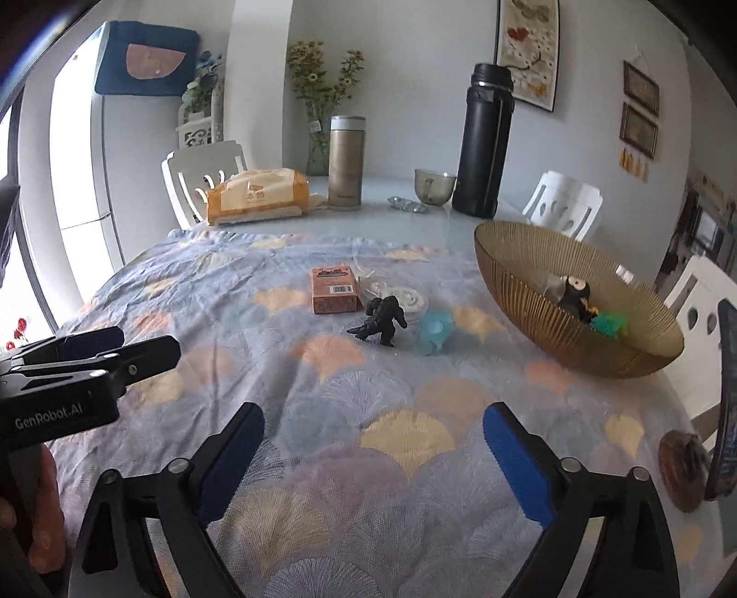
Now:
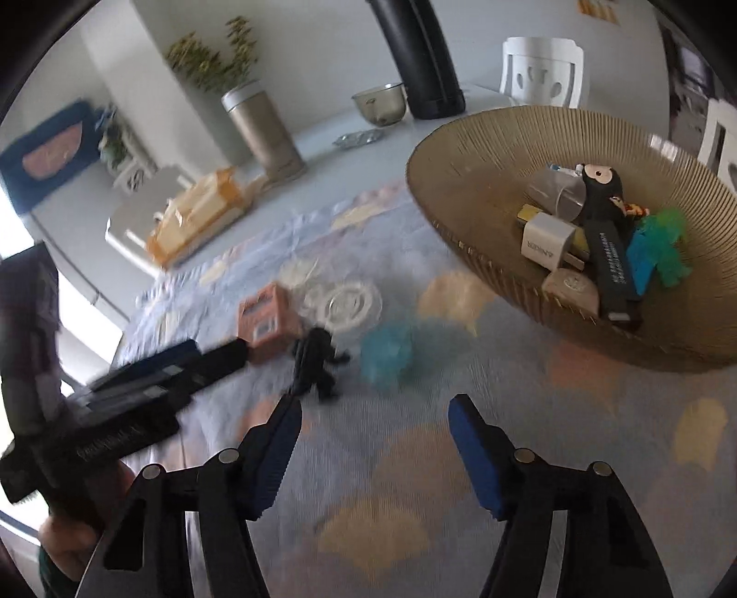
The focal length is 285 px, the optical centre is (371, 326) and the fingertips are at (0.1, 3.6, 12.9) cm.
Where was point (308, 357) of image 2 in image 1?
[384, 311]
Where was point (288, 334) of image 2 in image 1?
[358, 299]
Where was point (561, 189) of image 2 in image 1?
[548, 286]
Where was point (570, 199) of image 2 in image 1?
[553, 293]
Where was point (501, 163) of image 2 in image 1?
[516, 258]
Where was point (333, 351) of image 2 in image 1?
[401, 315]
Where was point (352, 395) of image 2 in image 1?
[400, 349]
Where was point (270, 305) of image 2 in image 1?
[346, 277]
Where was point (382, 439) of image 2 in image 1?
[422, 377]
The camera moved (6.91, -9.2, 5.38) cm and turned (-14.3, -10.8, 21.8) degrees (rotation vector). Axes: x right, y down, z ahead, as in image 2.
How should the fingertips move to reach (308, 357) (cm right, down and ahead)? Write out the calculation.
Same point in image 1: (384, 311)
Lens distortion: small
Corrected for the turn = (384, 311) rotated by (14.3, 10.8, -21.8) degrees = (419, 223)
Shift in y = 223 - 357 = -134 px
Pixels from centre = 223 - 326 = -103 px
Depth = (focal length * move down - pixels from centre * move ahead) / shift = (285 * (-9.2) - (-103) * 5.38) / (-134) = (-2622 - (-554.14)) / (-134) = -2067.86 / (-134) = 15.4 cm
Right of the camera = (x - centre x) * depth / focal length = (308 - 371) * 15.4 / 285 = -3.4 cm
Down from the camera = (y - centre y) * depth / focal length = (357 - 326) * 15.4 / 285 = 1.7 cm
Offset = (right, down, depth) - fingertips = (-3.4, 1.7, 15.4) - (0.1, 3.6, 12.9) = (-3.5, -1.9, 2.5) cm
If I closed now, would that point be between the fingertips? no
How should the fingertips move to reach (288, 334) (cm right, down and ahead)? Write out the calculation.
Same point in image 1: (358, 299)
Lens distortion: small
Corrected for the turn = (358, 299) rotated by (14.3, 10.8, -21.8) degrees = (388, 222)
Shift in y = 222 - 334 = -112 px
Pixels from centre = 222 - 326 = -104 px
Depth = (focal length * move down - pixels from centre * move ahead) / shift = (285 * (-9.2) - (-104) * 5.38) / (-112) = (-2622 - (-559.52)) / (-112) = -2062.48 / (-112) = 18.4 cm
Right of the camera = (x - centre x) * depth / focal length = (288 - 371) * 18.4 / 285 = -5.4 cm
Down from the camera = (y - centre y) * depth / focal length = (334 - 326) * 18.4 / 285 = 0.5 cm
Offset = (right, down, depth) - fingertips = (-5.4, 0.5, 18.4) - (0.1, 3.6, 12.9) = (-5.5, -3.1, 5.5) cm
If I closed now, would that point be between the fingertips? no
